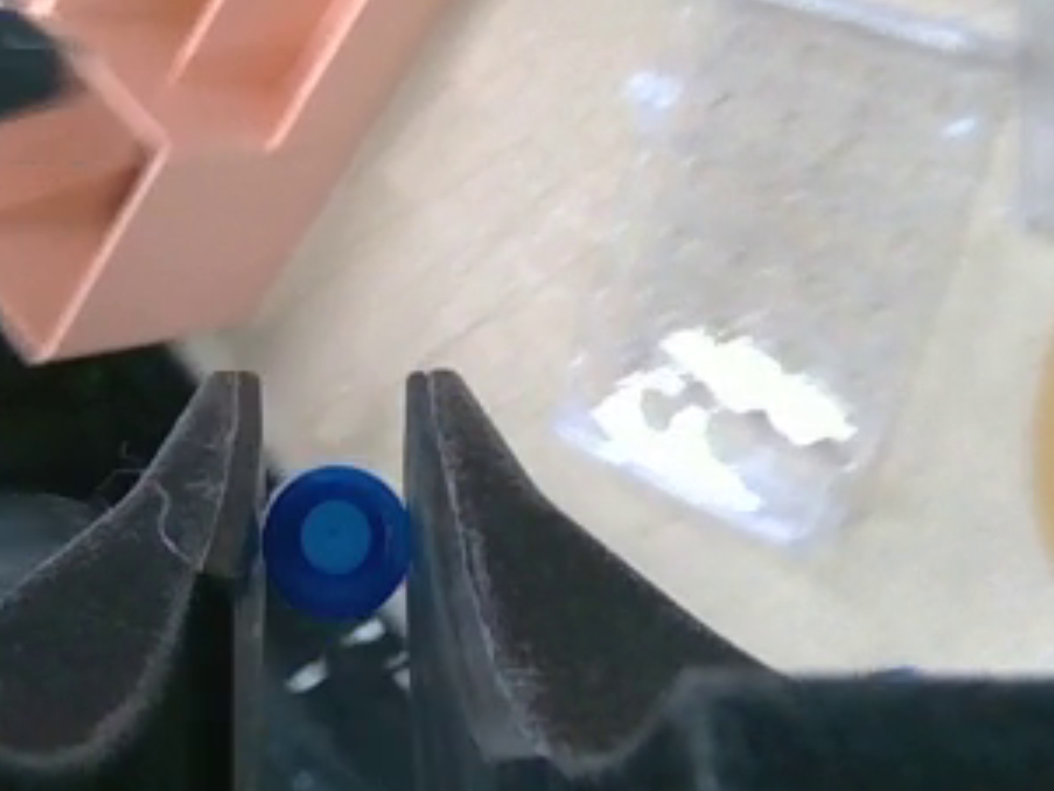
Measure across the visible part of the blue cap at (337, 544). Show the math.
Actual span ≈ 1.2 cm
Edge pixels: (337, 467), (337, 617)
Span in pixels = 617 − 467 = 150 px
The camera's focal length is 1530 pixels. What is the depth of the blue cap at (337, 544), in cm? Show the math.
Distance = focal length × actual span ÷ span in pixels = 1530 × 1.2 ÷ 150 = 12.2 cm
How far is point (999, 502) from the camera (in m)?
0.37
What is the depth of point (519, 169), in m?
0.45
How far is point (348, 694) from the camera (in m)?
0.49
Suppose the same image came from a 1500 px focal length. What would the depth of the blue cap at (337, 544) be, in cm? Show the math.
Distance = focal length × actual span ÷ span in pixels = 1500 × 1.2 ÷ 150 = 12.0 cm
